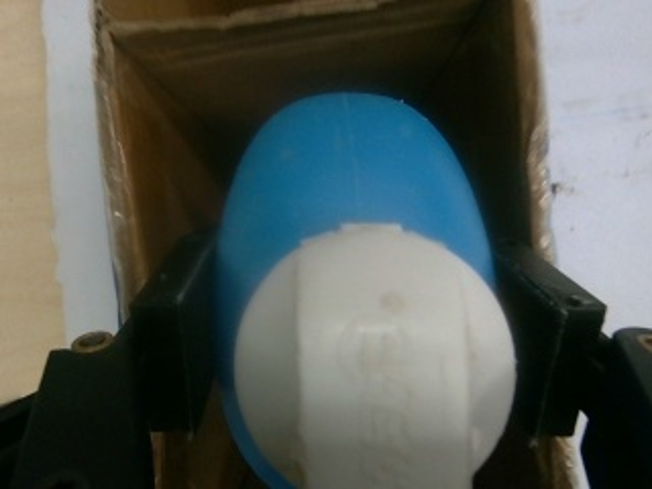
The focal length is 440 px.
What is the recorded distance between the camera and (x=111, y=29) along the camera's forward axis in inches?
3.95

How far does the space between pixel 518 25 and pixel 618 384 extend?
0.078m

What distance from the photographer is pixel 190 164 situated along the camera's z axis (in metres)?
0.151

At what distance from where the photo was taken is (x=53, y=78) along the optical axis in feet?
0.919

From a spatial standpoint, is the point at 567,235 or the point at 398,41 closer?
the point at 398,41

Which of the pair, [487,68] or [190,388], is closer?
[190,388]

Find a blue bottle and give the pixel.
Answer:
[349,194]

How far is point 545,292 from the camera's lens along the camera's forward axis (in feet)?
0.252

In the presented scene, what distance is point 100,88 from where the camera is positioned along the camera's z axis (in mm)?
101

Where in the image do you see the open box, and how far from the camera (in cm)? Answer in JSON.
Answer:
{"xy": [166, 153], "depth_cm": 13.1}

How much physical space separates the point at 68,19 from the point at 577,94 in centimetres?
32.0

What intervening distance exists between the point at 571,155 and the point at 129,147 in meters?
0.245

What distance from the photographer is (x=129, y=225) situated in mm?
105

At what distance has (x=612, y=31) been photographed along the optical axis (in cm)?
26.3

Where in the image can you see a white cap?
(373, 357)

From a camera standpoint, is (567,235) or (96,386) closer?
(96,386)

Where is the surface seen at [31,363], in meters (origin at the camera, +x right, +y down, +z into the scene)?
(-0.198, 0.080, 0.285)

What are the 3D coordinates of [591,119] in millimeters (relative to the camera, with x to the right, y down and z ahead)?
(152, -72, 261)

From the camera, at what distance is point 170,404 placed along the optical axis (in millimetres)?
75

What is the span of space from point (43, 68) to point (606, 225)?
0.368 m
